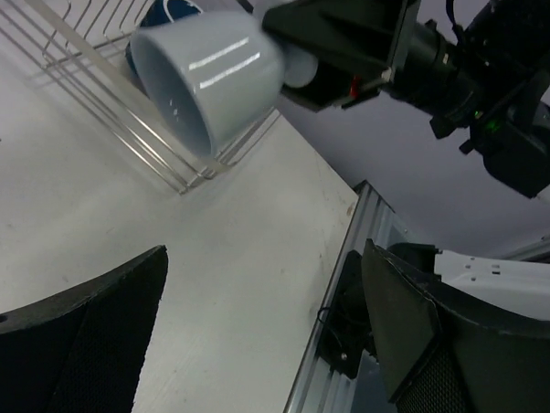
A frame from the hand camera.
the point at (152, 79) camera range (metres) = 0.23
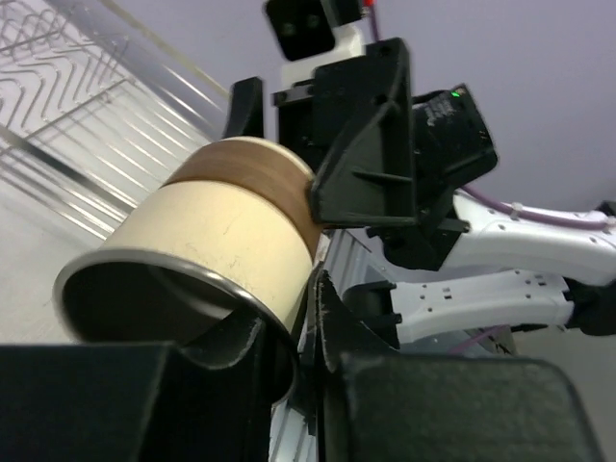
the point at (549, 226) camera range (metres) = 0.35
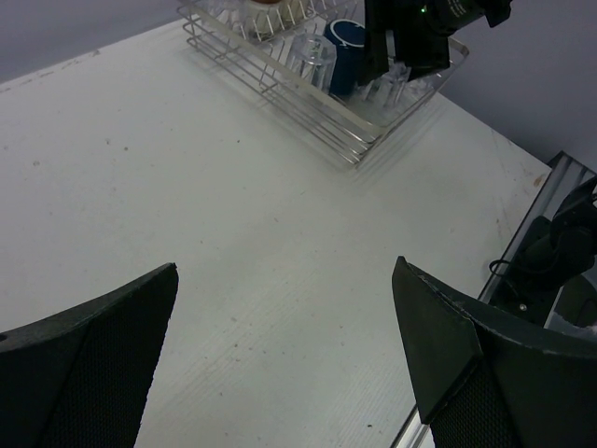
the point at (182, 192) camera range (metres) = 0.48
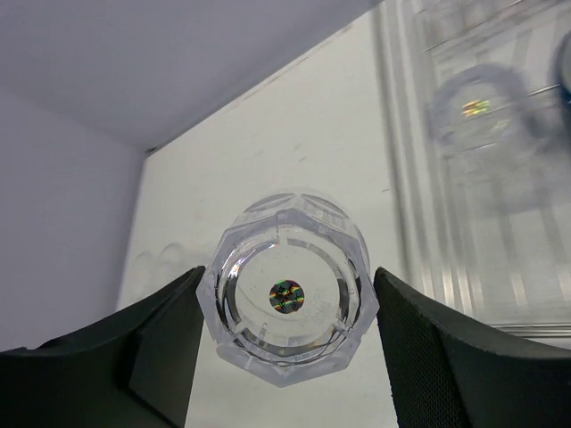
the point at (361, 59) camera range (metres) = 0.49
